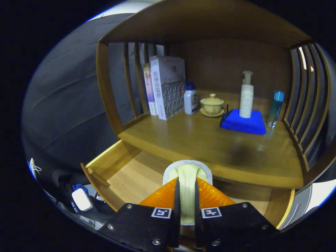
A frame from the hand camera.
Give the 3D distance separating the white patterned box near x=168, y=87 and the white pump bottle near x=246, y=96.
270 mm.

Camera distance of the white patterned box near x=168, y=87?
375 mm.

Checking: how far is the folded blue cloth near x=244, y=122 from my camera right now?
289 mm.

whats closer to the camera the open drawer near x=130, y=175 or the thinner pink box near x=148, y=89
The open drawer.

